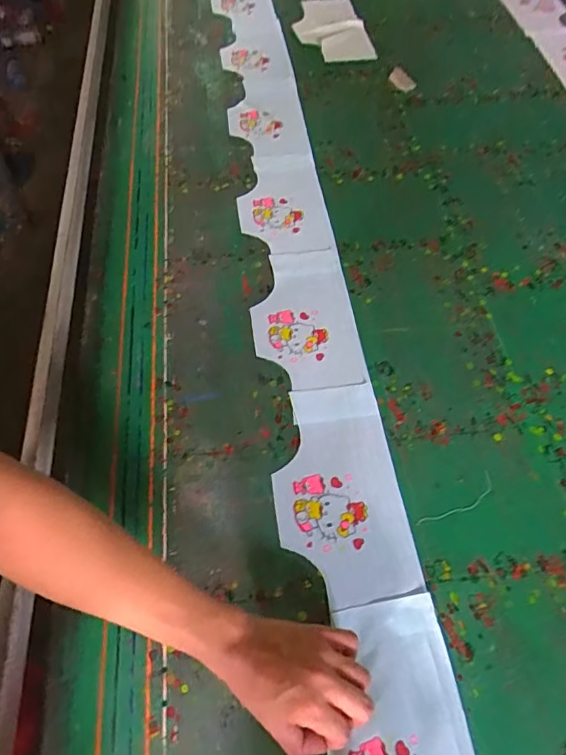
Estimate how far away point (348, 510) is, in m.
0.619
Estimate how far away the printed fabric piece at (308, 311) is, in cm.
75.9
